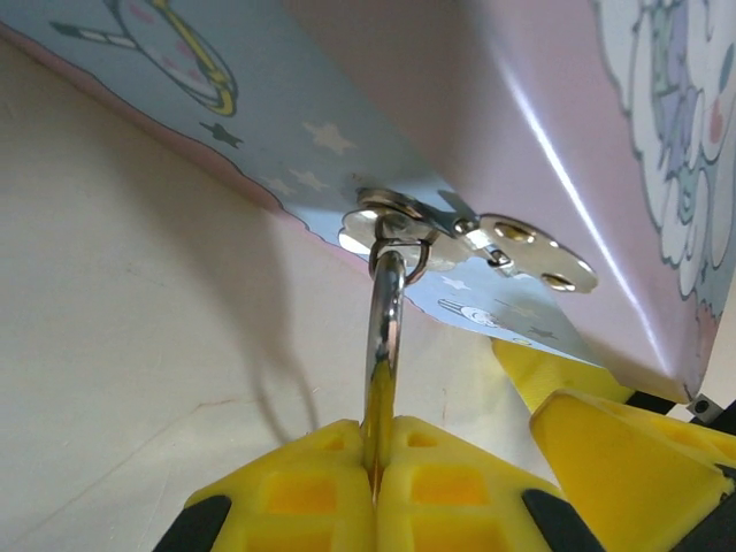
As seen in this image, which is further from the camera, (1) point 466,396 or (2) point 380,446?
(1) point 466,396

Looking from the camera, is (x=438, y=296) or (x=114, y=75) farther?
(x=438, y=296)

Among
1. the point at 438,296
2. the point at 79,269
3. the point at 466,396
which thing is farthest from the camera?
the point at 466,396

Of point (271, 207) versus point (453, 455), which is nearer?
point (453, 455)

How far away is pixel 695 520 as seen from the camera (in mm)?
95

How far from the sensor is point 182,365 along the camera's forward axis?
9.4 cm

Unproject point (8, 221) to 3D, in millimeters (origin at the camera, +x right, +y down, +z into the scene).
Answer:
(-56, -8, 70)

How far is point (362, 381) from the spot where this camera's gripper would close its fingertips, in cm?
4.2

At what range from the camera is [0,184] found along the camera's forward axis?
0.07 m

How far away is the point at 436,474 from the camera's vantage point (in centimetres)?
7.1

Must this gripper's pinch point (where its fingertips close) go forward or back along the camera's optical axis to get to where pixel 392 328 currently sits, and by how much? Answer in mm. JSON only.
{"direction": "back", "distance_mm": 23}

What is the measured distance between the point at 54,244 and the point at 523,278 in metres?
0.08

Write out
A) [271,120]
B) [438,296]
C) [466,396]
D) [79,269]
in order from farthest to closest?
1. [466,396]
2. [438,296]
3. [79,269]
4. [271,120]

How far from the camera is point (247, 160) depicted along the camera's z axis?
0.07 m

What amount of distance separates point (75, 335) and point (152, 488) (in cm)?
3.8

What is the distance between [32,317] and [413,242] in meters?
0.06

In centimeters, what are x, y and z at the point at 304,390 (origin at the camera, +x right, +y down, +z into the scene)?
(-1.7, 3.0, 12.0)

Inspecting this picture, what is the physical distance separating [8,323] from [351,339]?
0.08 m

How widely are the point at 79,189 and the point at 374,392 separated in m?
0.06

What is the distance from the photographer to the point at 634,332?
0.08 m

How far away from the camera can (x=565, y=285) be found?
71 mm

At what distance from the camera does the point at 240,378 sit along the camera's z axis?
0.10m

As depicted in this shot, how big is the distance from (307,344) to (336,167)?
0.215 feet

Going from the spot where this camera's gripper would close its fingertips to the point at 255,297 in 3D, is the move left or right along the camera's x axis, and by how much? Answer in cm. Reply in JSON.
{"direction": "left", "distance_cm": 2.8}

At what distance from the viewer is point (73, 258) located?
7.7 centimetres

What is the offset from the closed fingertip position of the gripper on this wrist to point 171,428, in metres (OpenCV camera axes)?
(-0.043, -0.003, 0.001)

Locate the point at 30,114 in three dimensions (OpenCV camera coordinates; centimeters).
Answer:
(-5.3, -2.5, 7.0)
